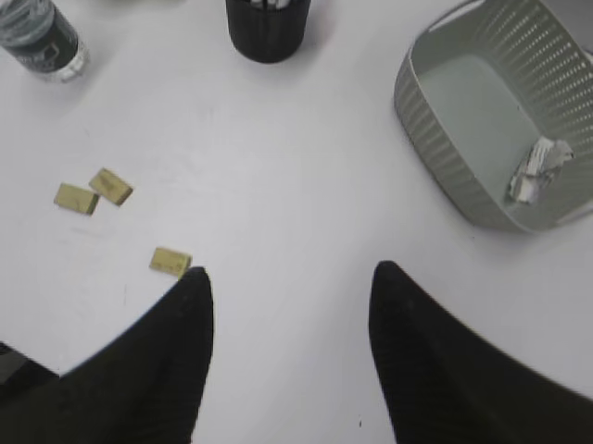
In this photo, of the spot at 44,407 and the spot at 289,73, the more distant one is the spot at 289,73.
In camera coordinates, the waste paper located at 537,168 has a depth of 452 mm.
The spot at 265,376 is at a depth of 427 mm.
